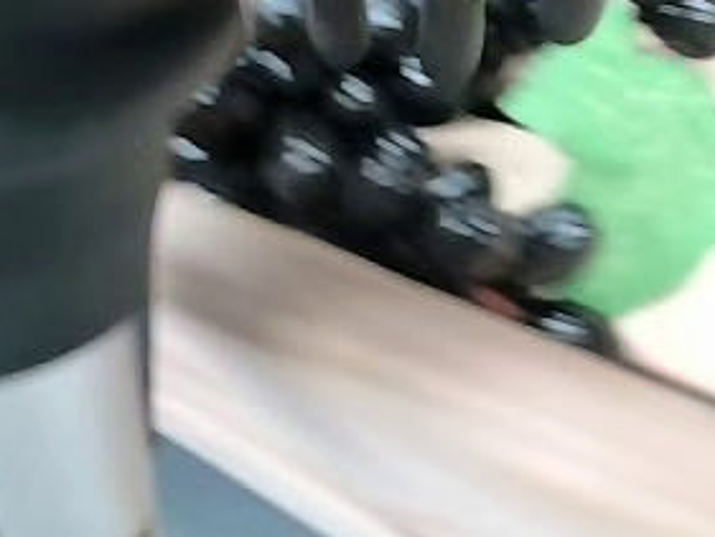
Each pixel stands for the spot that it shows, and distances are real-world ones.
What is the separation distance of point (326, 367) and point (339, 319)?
11 millimetres

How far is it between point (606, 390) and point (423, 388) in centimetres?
3.2

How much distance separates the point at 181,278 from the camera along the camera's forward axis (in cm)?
17.5

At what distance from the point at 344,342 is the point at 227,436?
0.030 m

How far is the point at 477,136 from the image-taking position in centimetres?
18.3

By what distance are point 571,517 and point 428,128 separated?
0.091 meters

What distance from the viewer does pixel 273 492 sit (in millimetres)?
154

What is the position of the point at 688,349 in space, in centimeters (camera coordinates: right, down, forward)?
(6.6, 1.6, 16.4)

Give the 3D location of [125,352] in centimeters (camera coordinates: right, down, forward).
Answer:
(-2.2, 0.8, 7.6)

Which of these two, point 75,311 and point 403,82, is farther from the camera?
point 403,82

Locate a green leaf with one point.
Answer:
[655, 156]

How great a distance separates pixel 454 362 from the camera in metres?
0.150

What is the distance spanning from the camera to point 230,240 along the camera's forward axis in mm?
179

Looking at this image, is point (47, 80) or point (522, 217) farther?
point (522, 217)

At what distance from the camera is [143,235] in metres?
0.071

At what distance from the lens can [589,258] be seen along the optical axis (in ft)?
0.545

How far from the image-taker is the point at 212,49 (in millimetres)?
62
